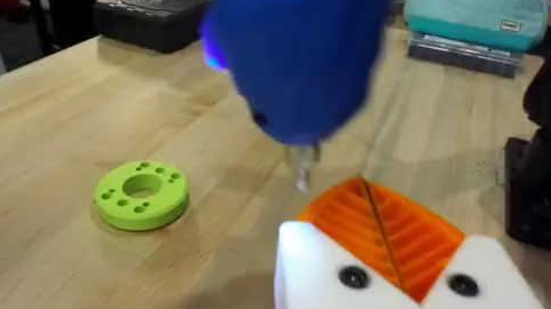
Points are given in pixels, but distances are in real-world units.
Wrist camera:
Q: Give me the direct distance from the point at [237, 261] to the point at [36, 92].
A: 41.8 centimeters
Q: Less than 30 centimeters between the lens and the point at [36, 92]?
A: Nope
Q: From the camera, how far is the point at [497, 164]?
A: 51.8 centimeters
